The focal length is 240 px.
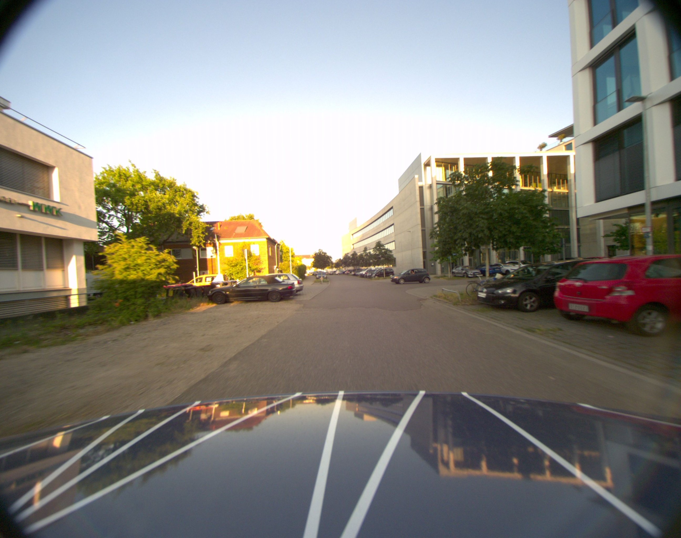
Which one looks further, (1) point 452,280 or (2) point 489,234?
(1) point 452,280

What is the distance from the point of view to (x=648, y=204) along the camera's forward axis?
28.6 ft

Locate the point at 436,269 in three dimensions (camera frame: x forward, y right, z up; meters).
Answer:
(36.41, 14.43, 0.39)

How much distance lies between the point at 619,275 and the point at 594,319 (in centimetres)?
101

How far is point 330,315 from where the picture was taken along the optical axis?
29.1 feet

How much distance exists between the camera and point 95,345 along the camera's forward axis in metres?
6.25

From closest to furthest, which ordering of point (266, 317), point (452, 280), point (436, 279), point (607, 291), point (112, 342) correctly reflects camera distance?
point (607, 291) < point (112, 342) < point (266, 317) < point (452, 280) < point (436, 279)

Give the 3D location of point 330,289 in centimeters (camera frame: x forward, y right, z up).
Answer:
(2101, -96, -154)

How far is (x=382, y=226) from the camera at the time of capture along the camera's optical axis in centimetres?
5621

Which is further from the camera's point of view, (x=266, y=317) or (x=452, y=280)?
(x=452, y=280)

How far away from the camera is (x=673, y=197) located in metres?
8.19

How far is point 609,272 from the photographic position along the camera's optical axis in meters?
4.93

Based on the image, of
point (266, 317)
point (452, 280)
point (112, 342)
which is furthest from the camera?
point (452, 280)

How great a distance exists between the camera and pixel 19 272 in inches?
422

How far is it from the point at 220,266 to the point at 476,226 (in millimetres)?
28598

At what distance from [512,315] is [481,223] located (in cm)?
497

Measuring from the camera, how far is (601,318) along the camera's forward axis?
478 centimetres

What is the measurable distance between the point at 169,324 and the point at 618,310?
12076 mm

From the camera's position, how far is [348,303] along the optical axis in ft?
37.4

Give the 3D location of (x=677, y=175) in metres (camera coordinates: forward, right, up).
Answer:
(8.29, 11.62, 3.32)

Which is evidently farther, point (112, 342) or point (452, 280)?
point (452, 280)

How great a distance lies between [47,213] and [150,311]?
8003mm

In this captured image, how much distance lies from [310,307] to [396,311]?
3.85 m
